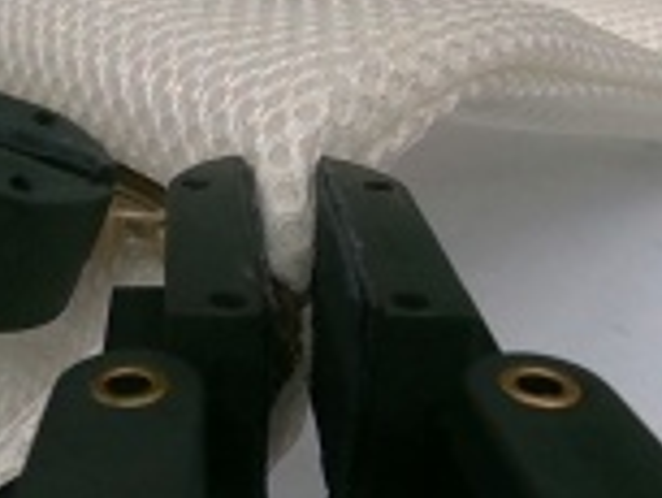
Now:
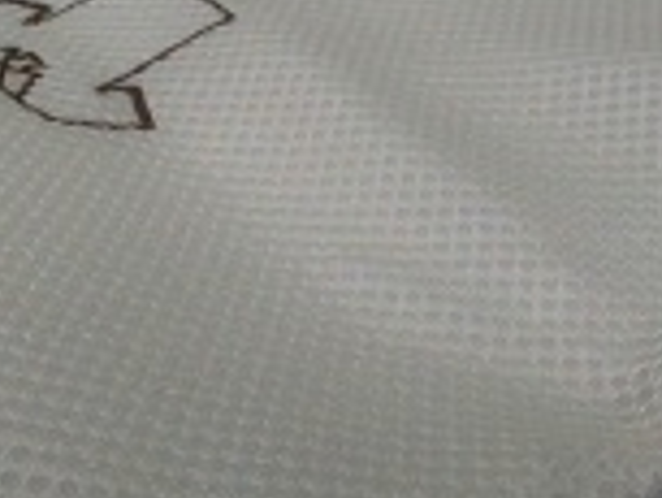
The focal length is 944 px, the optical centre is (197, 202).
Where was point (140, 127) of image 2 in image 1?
hidden
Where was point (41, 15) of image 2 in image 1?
hidden
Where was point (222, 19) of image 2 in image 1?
hidden
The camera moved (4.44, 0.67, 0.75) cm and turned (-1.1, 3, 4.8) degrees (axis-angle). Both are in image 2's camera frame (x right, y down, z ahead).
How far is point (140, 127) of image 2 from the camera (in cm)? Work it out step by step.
Match in image 1: hidden, so can't triangulate
Depth by eye ≈ 20.3 cm
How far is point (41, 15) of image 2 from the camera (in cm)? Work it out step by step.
Match in image 1: hidden, so can't triangulate
Depth by eye ≈ 23.1 cm
